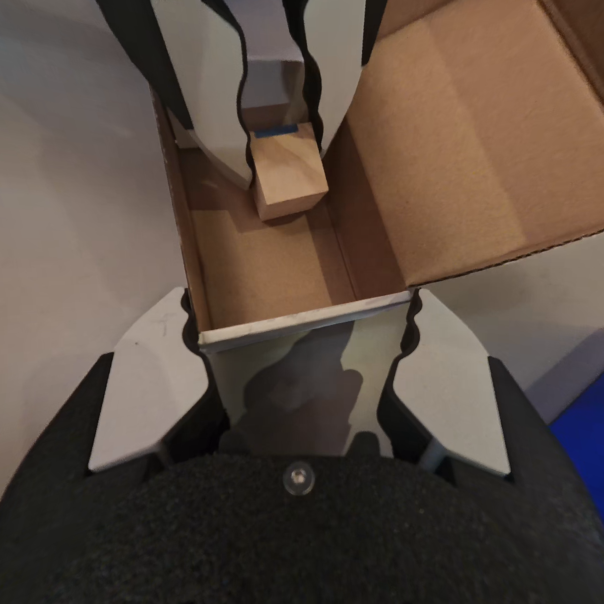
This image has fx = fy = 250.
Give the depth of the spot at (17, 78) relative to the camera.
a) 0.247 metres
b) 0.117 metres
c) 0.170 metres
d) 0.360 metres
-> c
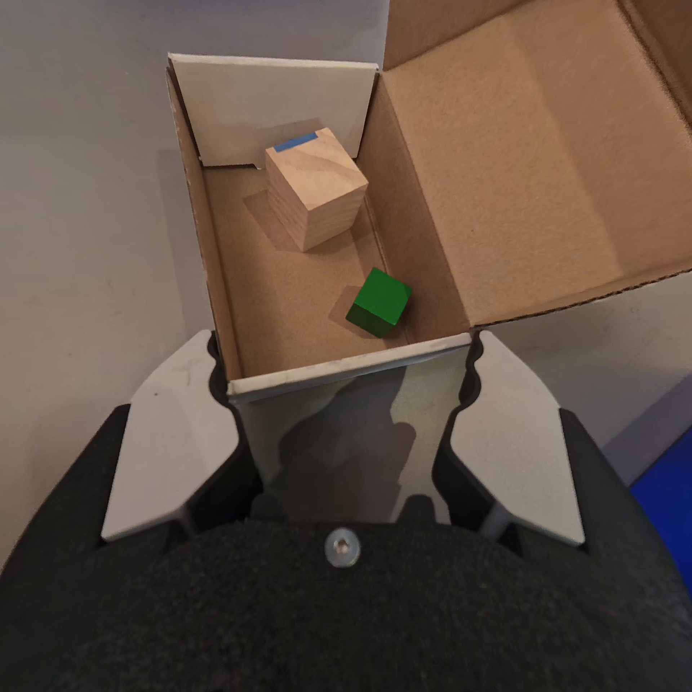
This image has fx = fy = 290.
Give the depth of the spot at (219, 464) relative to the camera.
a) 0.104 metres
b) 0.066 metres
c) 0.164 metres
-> b
